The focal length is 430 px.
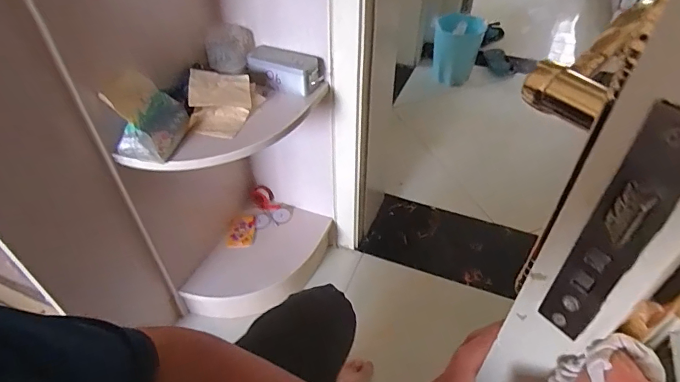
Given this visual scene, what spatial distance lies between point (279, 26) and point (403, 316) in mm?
746

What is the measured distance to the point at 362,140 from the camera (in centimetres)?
113.9

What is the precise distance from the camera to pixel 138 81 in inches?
30.95

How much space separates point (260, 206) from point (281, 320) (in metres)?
0.67

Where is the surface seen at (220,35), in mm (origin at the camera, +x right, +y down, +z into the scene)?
(-257, -333, 925)

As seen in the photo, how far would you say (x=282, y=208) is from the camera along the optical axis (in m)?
1.28

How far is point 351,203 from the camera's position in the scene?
1264mm

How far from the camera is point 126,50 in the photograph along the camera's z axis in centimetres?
93.8

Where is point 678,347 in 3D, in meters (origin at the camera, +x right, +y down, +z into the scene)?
(0.848, 0.391, 1.079)

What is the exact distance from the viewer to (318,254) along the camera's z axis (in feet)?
3.97

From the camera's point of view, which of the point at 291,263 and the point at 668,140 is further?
the point at 291,263

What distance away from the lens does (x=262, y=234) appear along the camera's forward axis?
1.22 m

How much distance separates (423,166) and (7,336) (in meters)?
1.20

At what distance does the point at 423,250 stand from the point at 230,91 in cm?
77.7

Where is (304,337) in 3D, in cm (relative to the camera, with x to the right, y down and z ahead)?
(-5.3, 21.7, 63.9)

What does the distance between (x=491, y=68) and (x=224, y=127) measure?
156.0 centimetres

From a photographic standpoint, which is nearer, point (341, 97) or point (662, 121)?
point (662, 121)

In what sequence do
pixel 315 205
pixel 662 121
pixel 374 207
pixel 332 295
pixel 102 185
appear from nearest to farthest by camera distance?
pixel 662 121 → pixel 332 295 → pixel 102 185 → pixel 315 205 → pixel 374 207

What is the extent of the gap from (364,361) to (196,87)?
0.74 meters

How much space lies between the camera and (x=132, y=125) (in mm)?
730

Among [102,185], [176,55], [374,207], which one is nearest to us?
[102,185]

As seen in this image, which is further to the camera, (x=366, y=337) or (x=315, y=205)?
(x=315, y=205)

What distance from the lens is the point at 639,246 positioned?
158 mm
